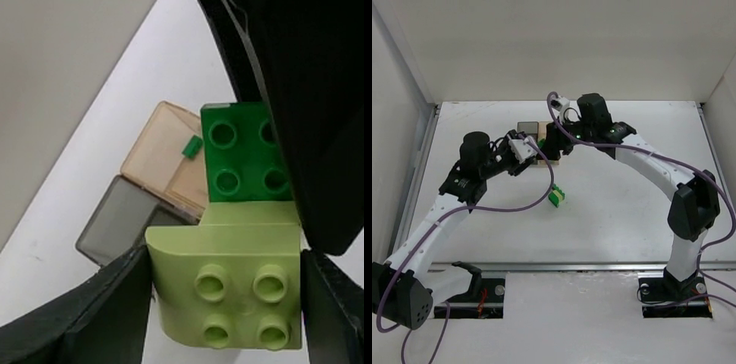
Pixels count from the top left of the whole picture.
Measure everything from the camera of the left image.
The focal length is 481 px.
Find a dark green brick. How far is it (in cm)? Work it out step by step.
Location: (243, 151)
Endpoints: (243, 104), (249, 201)
Size in the image = √((249 − 243)² + (201 − 104)²) = 97 px
Physical size ≈ 3.2 cm
Distance = focal length × physical size ÷ size in the image = 481 × 3.2 ÷ 97 = 15.9 cm
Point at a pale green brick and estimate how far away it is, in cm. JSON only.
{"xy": [228, 292], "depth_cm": 13.1}
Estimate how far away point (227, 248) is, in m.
0.13
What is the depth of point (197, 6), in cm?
57.1
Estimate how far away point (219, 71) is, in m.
0.52
